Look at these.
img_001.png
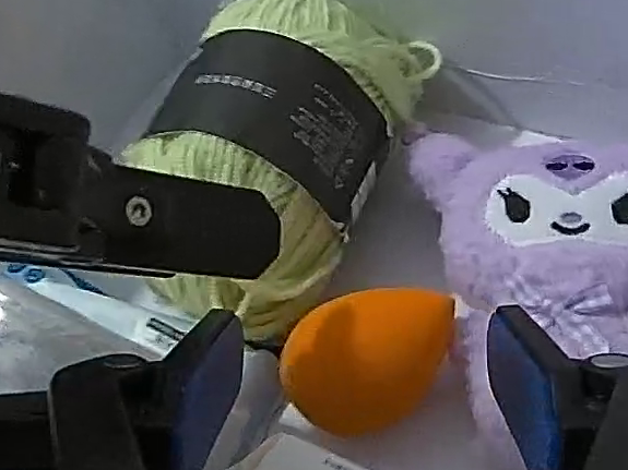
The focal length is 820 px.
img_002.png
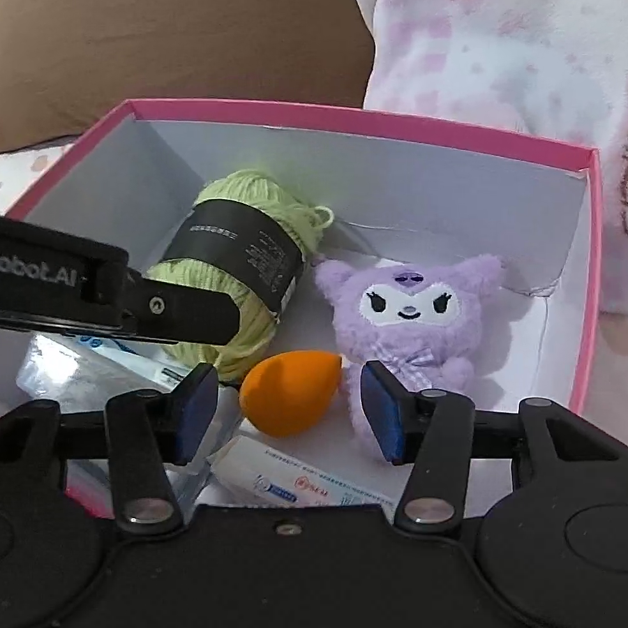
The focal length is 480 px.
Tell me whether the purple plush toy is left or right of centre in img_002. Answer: right
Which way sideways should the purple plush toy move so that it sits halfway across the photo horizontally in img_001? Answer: left
